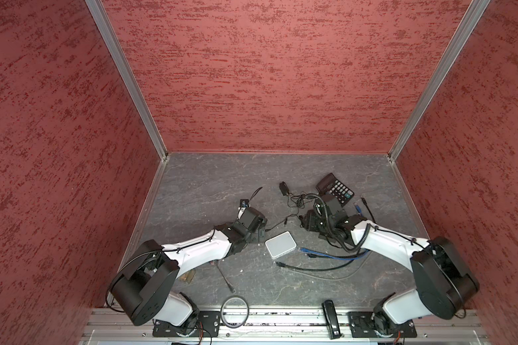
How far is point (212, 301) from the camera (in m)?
0.80
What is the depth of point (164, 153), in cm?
125.2
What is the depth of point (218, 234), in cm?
61.6
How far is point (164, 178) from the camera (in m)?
1.14
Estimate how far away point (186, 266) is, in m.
0.50
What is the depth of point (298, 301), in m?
0.80
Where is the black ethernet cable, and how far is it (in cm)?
(350, 262), 89.0 cm
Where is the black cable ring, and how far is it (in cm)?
(246, 303), 78.3 cm
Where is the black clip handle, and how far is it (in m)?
(328, 308), 0.749 m
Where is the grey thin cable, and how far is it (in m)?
(359, 269), 0.868 m
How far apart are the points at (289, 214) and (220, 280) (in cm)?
36.8
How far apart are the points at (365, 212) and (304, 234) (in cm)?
29.2
